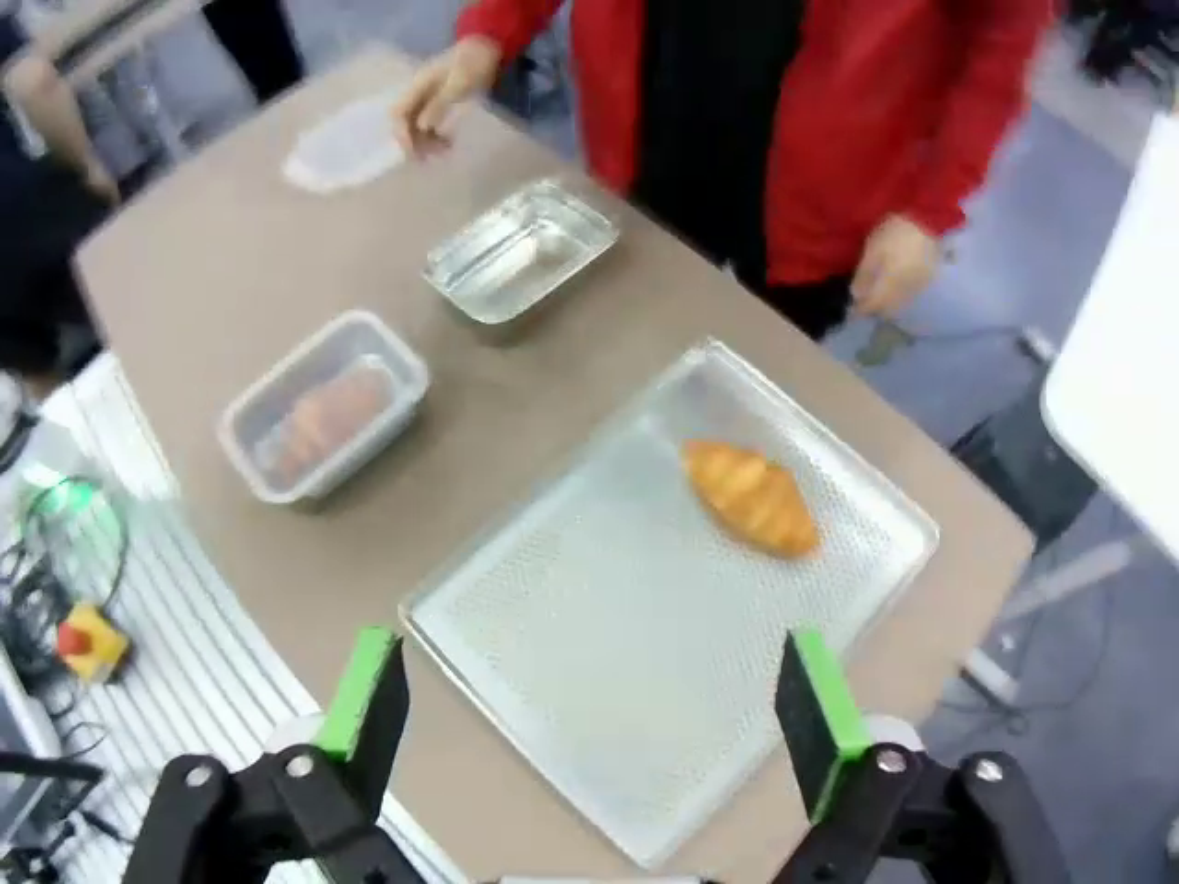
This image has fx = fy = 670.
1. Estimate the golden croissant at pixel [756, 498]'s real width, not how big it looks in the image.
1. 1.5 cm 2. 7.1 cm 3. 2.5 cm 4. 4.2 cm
2. 7.1 cm
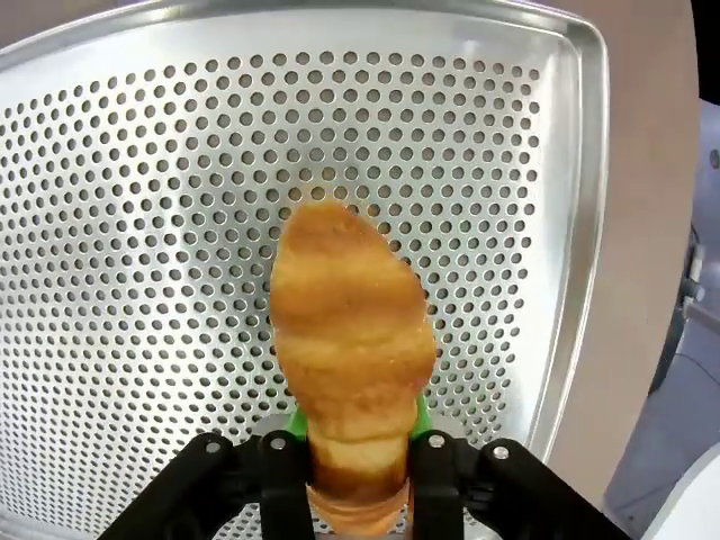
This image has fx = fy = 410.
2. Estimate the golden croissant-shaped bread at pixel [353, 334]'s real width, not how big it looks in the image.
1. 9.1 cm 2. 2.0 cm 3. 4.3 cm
3. 4.3 cm
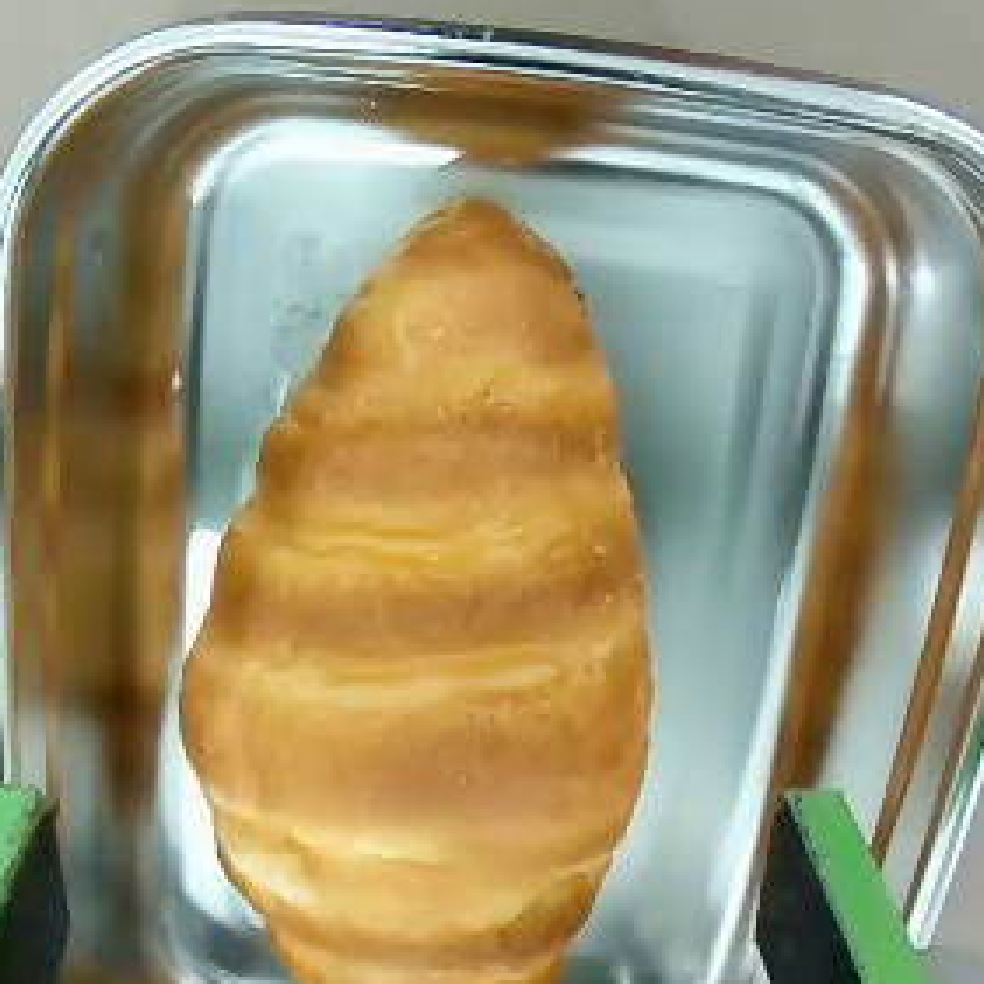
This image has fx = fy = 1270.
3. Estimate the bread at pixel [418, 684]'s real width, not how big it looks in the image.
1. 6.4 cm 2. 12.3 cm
1. 6.4 cm
